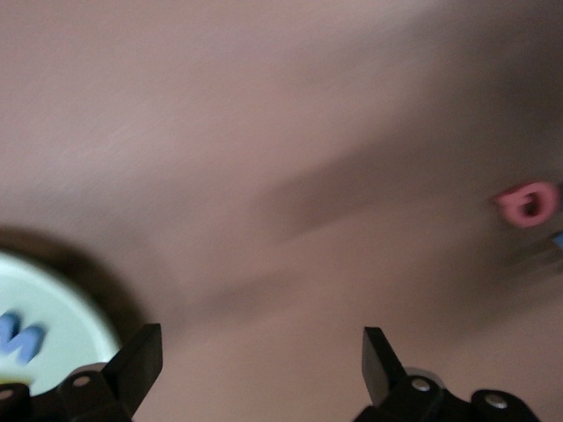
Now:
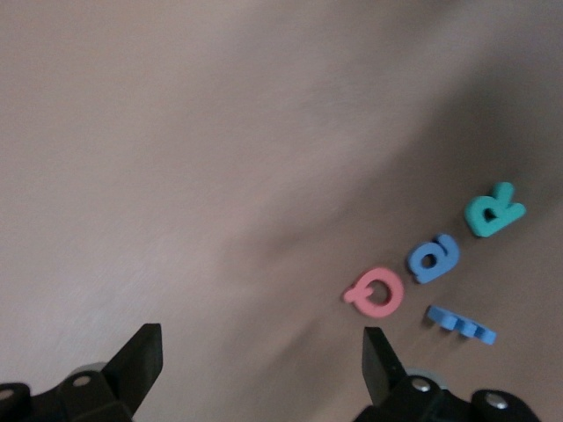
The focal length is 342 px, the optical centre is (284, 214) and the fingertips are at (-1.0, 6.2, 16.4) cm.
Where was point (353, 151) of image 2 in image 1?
out of view
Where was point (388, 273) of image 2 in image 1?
[549, 190]
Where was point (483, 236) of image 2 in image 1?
out of view
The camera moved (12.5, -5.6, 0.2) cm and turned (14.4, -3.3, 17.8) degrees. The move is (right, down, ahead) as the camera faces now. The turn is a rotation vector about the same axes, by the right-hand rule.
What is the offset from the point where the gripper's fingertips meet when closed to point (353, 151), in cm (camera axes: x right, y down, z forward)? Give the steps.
In image 1: out of view, so can't triangulate
Depth by eye: about 22.4 cm
Right of the camera = (x - centre x) * depth / focal length = (353 - 284) * 22.4 / 342 = 4.5 cm
Down from the camera = (y - centre y) * depth / focal length = (151 - 214) * 22.4 / 342 = -4.1 cm
Offset = (right, down, depth) - fingertips = (4.5, -4.1, 22.4) - (-1.0, 6.2, 16.4) = (5.5, -10.3, 6.0) cm
Would closing now pinch that exact spot? no
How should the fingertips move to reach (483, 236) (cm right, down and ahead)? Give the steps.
In image 1: out of view, so can't triangulate
Depth by eye: about 22.4 cm
Right of the camera: about 13.2 cm
Down from the camera: about 1.4 cm
Offset = (right, down, depth) - fingertips = (13.2, 1.4, 22.4) - (-1.0, 6.2, 16.4) = (14.2, -4.8, 6.0) cm
Would closing now pinch that exact spot? no
